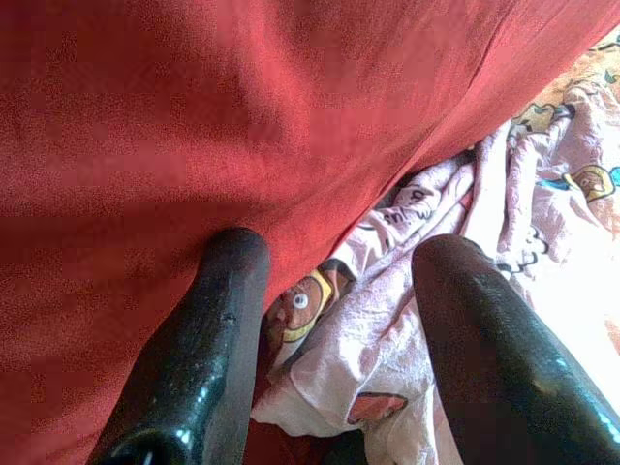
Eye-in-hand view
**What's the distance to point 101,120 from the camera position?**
Around 6.1 centimeters.

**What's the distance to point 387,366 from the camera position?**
Around 34.0 centimeters.

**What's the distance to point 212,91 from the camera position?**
Around 6.7 centimeters.

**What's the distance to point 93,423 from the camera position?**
Around 12.5 centimeters.

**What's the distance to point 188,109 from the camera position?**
Around 6.8 centimeters.

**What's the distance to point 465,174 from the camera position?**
Around 49.5 centimeters.

